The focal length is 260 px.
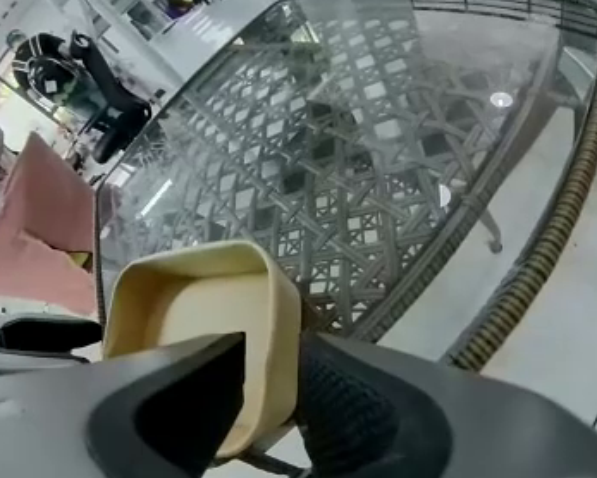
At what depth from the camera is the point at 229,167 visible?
0.287 m

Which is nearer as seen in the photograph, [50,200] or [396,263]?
[396,263]

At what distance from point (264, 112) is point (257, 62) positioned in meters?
0.152

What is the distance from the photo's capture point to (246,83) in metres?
0.355

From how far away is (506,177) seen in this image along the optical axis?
14.3 centimetres

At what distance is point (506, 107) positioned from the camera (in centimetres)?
15.5

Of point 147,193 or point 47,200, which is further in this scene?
point 47,200

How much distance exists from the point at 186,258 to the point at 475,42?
326mm

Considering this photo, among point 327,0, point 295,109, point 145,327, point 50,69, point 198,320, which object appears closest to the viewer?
point 198,320

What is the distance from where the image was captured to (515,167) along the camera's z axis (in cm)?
14.2

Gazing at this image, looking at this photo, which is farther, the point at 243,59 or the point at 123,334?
the point at 243,59

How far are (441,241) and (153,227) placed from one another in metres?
0.323

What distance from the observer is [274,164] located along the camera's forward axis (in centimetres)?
25.3

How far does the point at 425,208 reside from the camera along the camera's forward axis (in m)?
0.165

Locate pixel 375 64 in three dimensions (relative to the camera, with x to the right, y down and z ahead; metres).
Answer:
(0.086, -0.184, 0.238)

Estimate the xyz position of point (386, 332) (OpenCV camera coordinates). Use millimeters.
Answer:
(52, 56, 150)

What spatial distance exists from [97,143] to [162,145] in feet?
6.184

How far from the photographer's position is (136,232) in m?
0.332

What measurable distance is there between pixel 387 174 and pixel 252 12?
818 millimetres

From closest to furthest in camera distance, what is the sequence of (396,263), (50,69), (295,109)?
(396,263) → (295,109) → (50,69)

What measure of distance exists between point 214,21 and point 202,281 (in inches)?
44.84

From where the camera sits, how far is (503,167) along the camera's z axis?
14.6cm

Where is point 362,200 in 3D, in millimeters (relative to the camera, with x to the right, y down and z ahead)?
(48, -28, 191)
